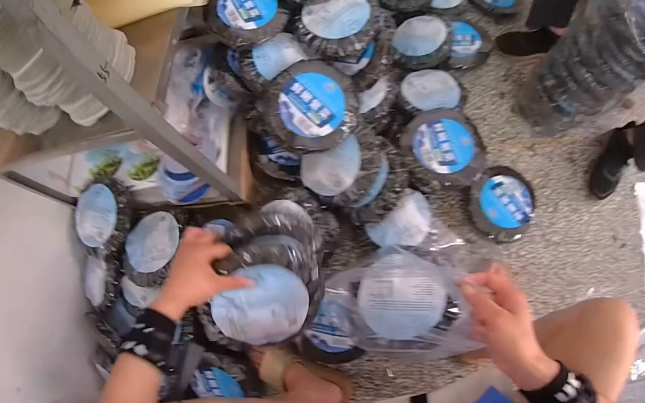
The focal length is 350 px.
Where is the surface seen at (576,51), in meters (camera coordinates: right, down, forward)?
(0.558, -0.343, 0.584)

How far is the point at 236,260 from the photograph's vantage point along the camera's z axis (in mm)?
477

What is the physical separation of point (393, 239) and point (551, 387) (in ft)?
1.70

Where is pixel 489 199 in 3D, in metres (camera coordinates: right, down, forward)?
(0.399, -0.002, 0.776)

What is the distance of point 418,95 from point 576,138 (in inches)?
21.23

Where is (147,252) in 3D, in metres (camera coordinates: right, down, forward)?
(-0.392, 0.111, 0.699)

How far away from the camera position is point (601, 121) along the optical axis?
2.779 feet

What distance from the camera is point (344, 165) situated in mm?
735

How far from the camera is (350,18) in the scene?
704 millimetres

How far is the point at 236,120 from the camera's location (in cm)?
84.2

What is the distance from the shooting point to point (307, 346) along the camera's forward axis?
2.545 ft

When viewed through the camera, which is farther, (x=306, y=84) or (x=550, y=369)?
(x=306, y=84)

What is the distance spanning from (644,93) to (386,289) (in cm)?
121.9

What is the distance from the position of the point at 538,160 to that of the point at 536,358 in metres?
0.74

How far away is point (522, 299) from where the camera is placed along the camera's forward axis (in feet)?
1.06

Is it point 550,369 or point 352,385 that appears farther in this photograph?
point 352,385

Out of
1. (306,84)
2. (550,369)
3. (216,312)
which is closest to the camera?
(550,369)

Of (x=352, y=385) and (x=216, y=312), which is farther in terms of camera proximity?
(x=352, y=385)

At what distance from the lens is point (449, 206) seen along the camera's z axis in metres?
0.85

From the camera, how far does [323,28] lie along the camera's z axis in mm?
706

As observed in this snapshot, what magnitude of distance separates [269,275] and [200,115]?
467mm

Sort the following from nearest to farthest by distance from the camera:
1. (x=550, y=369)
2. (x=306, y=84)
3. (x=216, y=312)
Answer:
(x=550, y=369) → (x=216, y=312) → (x=306, y=84)

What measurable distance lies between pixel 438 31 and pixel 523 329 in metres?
0.82
